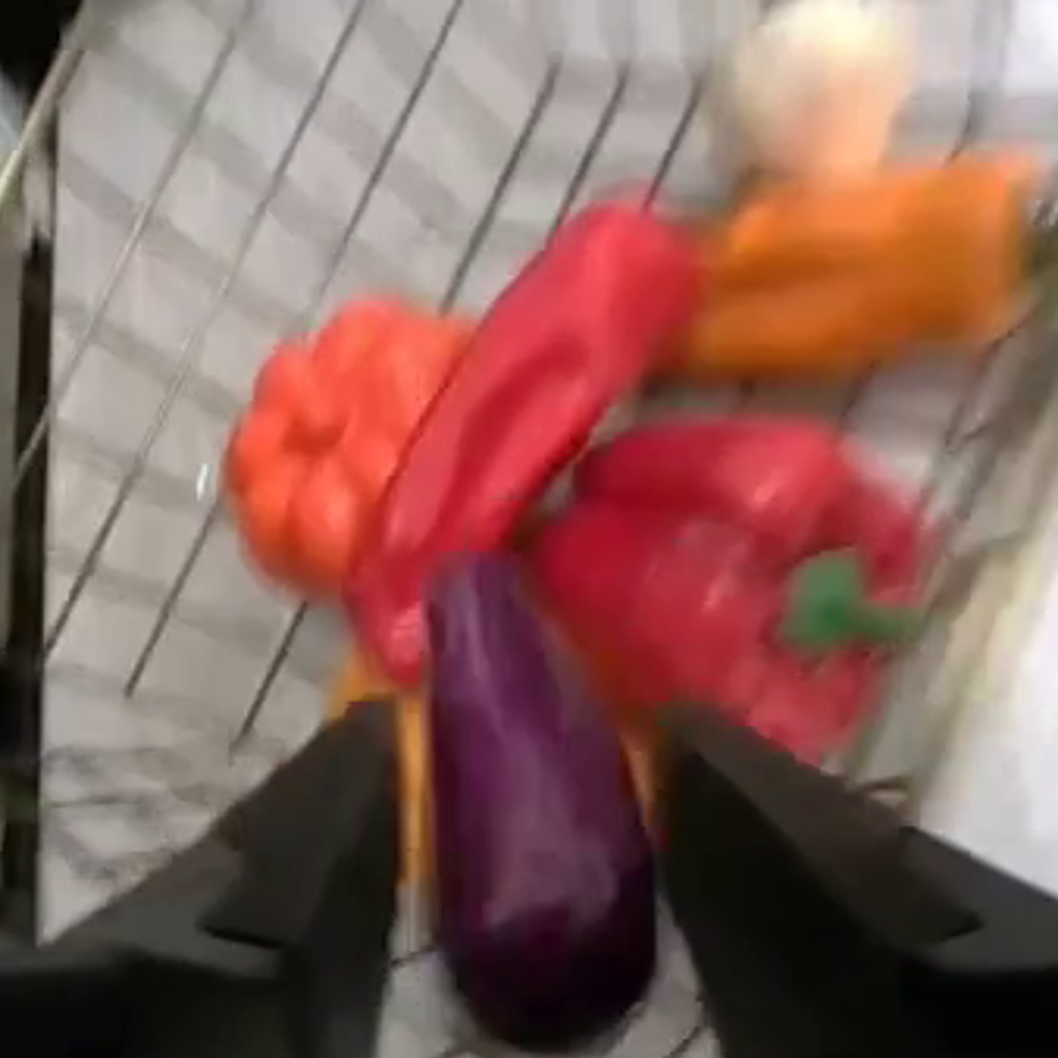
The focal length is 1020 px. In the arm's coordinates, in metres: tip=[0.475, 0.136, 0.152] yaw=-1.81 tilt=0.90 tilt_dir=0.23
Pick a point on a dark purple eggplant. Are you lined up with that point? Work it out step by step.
Dark purple eggplant: pixel (530, 796)
Where the gripper would land if it went straight down: (523, 741)
Offset right in the image ≈ 0.004 m
Offset up in the image ≈ -0.008 m
Image right, in the arm's axes = (cos(yaw), sin(yaw)) = (cos(-1.81), sin(-1.81)) = (-0.237, -0.972)
Image up, in the arm's axes = (-sin(yaw), cos(yaw)) = (0.972, -0.237)
Move = offset right × image right + offset up × image up = 0.004 × (-0.237, -0.972) + (-0.008) × (0.972, -0.237) = (-0.009, -0.002) m
New position = tip + move = (0.475, 0.136) + (-0.009, -0.002) = (0.466, 0.134) m
Distance to move = √((-0.009)² + (-0.002)²) = 0.009 m
Lined up (within 0.02 m)? 0.009 < 0.02, so yes
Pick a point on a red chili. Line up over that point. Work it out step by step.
Red chili: pixel (514, 377)
Where the gripper would land if it went straight down: (523, 741)
Offset right in the image ≈ -0.031 m
Offset up in the image ≈ 0.098 m
Image right, in the arm's axes = (cos(yaw), sin(yaw)) = (cos(-1.81), sin(-1.81)) = (-0.237, -0.972)
Image up, in the arm's axes = (-sin(yaw), cos(yaw)) = (0.972, -0.237)
Move = offset right × image right + offset up × image up = -0.031 × (-0.237, -0.972) + 0.098 × (0.972, -0.237) = (0.103, 0.007) m
New position = tip + move = (0.475, 0.136) + (0.103, 0.007) = (0.578, 0.143) m
Distance to move = √(0.103² + 0.007²) = 0.103 m
Lined up already (within 0.02 m)? 0.103 ≥ 0.02, so no
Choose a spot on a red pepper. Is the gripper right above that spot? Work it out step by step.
Red pepper: pixel (734, 564)
Where the gripper would land if it went straight down: (523, 741)
Offset right in the image ≈ 0.007 m
Offset up in the image ≈ 0.050 m
Image right, in the arm's axes = (cos(yaw), sin(yaw)) = (cos(-1.81), sin(-1.81)) = (-0.237, -0.972)
Image up, in the arm's axes = (-sin(yaw), cos(yaw)) = (0.972, -0.237)
Move = offset right × image right + offset up × image up = 0.007 × (-0.237, -0.972) + 0.050 × (0.972, -0.237) = (0.047, -0.019) m
New position = tip + move = (0.475, 0.136) + (0.047, -0.019) = (0.522, 0.117) m
Distance to move = √(0.047² + (-0.019)²) = 0.051 m
Lined up (within 0.02 m)? 0.051 ≥ 0.02, so no
